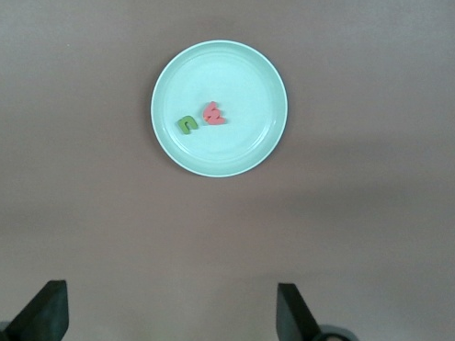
<question>what's the in-plane offset to the green plate at (x=245, y=77) from the tool tip's line
Report lengths in mm. Number only. Count right and up as positive.</question>
<answer>83, 140</answer>
